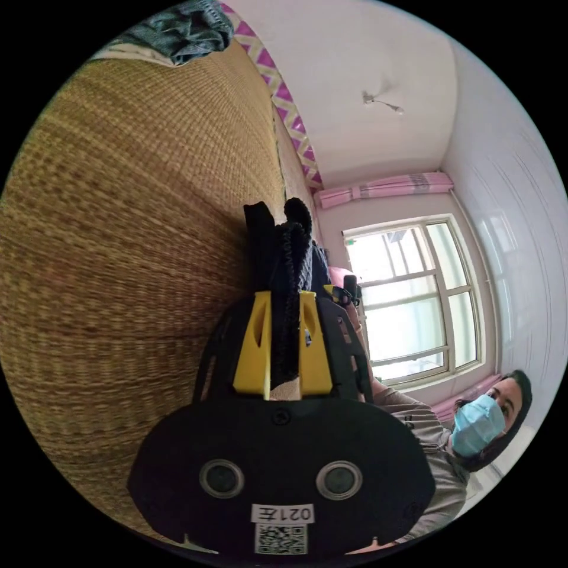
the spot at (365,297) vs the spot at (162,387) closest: the spot at (162,387)
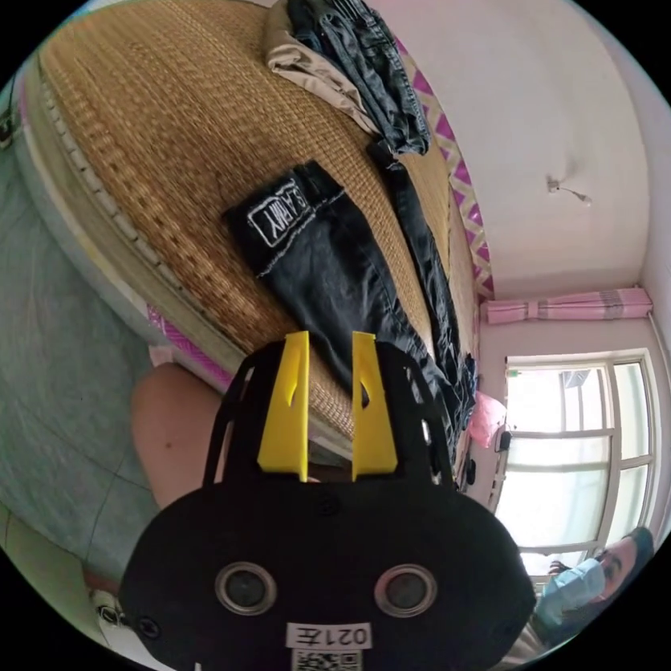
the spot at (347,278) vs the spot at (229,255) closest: the spot at (229,255)
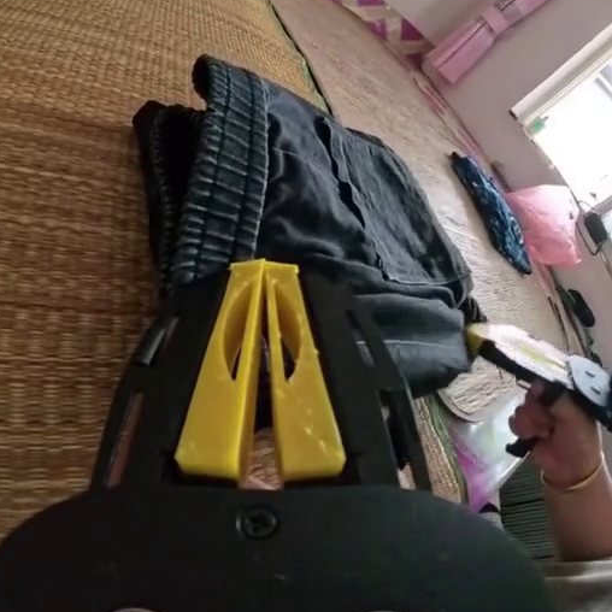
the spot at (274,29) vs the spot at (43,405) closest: the spot at (43,405)
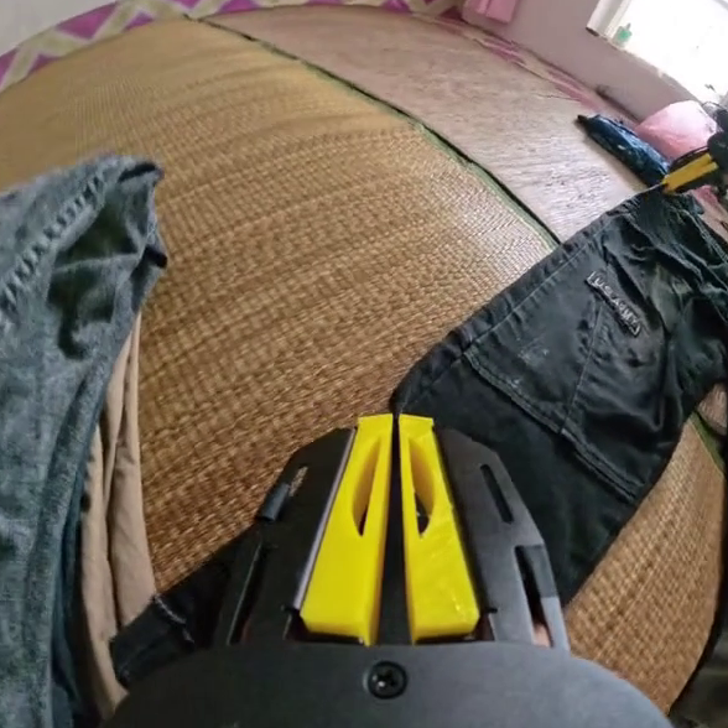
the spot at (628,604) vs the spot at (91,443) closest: the spot at (91,443)
